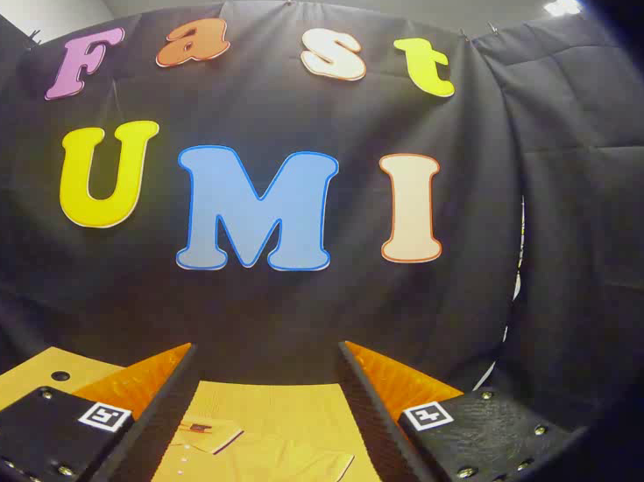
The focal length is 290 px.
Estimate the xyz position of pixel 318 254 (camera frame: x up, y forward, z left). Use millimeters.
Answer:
(-34, 639, 7)

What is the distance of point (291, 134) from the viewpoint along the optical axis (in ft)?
2.000

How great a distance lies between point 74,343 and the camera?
0.496 meters

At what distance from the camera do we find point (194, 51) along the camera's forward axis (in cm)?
56.4

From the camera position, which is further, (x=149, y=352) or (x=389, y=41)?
(x=389, y=41)

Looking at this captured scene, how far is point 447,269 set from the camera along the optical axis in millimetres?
710

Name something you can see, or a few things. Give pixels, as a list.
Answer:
- short sleeve [321, 472]

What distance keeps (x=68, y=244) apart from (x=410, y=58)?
1157mm

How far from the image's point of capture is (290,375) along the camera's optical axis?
2.140 ft

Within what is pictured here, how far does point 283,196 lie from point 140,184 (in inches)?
13.54

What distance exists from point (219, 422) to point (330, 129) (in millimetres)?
777

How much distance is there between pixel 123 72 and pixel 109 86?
6.2cm

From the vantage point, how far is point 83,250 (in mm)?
514

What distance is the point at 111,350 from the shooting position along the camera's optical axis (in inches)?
21.55

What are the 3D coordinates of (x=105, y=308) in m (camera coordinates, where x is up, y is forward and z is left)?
(-0.206, 0.538, 0.535)

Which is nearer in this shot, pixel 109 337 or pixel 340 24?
pixel 109 337

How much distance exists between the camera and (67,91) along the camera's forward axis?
47.5 cm
